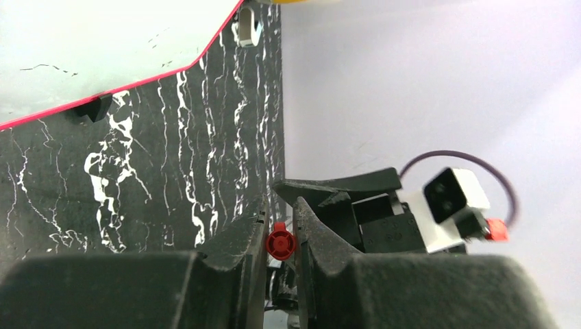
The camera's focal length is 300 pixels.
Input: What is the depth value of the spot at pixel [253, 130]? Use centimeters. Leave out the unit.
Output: 60.0
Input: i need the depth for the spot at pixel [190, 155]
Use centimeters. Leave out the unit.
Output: 41.3
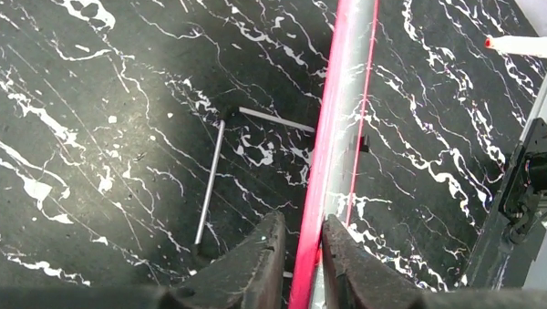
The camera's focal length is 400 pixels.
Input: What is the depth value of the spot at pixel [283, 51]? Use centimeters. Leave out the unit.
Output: 43.5
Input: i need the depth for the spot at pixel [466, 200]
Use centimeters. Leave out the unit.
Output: 52.8
